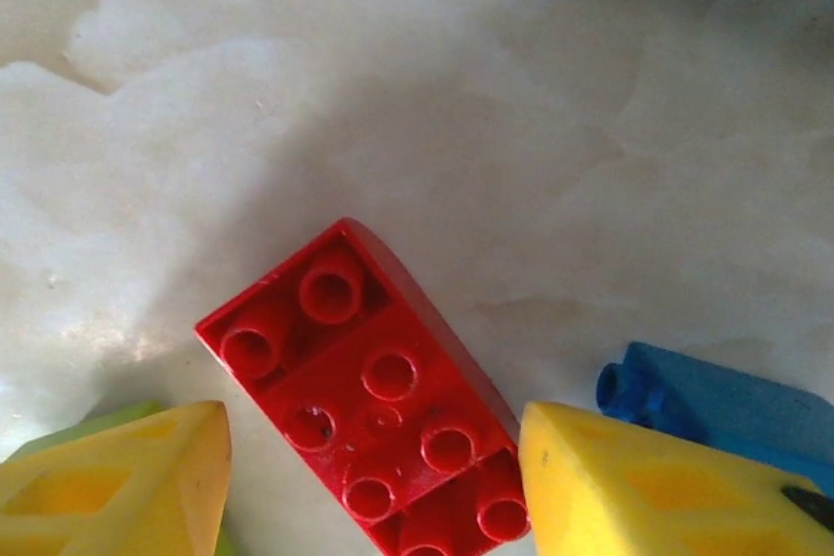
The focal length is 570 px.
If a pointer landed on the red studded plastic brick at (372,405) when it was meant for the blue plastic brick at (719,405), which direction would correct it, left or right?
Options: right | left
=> right
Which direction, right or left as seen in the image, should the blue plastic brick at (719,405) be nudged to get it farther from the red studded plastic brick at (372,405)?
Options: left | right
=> right
